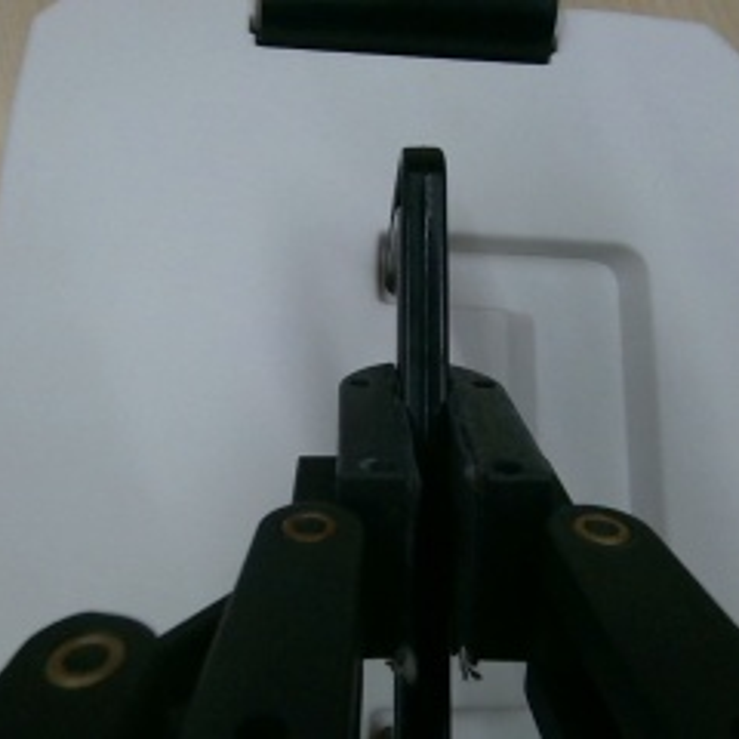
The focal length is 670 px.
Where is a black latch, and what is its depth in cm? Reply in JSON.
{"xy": [460, 29], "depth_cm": 14.1}
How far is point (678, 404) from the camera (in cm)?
14.1
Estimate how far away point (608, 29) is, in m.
0.158
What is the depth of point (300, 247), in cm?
13.8
